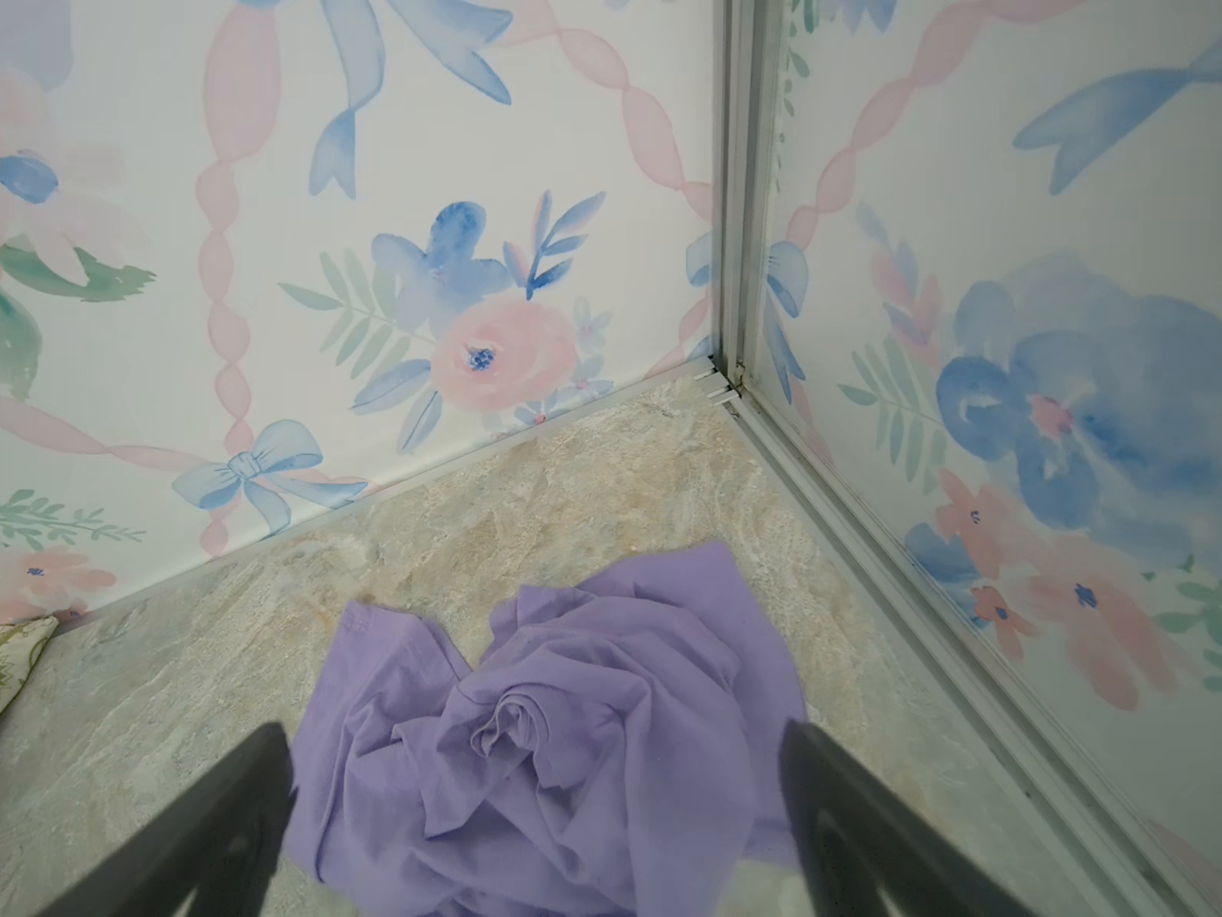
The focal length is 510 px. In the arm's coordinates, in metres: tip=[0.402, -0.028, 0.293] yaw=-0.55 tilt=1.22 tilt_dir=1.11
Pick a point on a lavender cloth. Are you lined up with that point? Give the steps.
Lavender cloth: at (568, 778)
Where the gripper would land, going straight down: (640, 873)
Error right in the picture ~ -0.036 m
Error up in the picture ~ 0.044 m
Picture right, in the arm's axes = (cos(yaw), sin(yaw)) = (cos(-0.55), sin(-0.55)) = (0.853, -0.523)
Picture up, in the arm's axes = (-sin(yaw), cos(yaw)) = (0.523, 0.853)
Move = error right * picture right + error up * picture up = -0.036 * (0.853, -0.523) + 0.044 * (0.523, 0.853) = (-0.008, 0.056) m
Goal = tip + move = (0.402, -0.028) + (-0.008, 0.056) = (0.394, 0.028) m
Distance to move = sqrt((-0.008)**2 + 0.056**2) = 0.057 m
Lined up (within 0.02 m)? 0.057 >= 0.02, so no
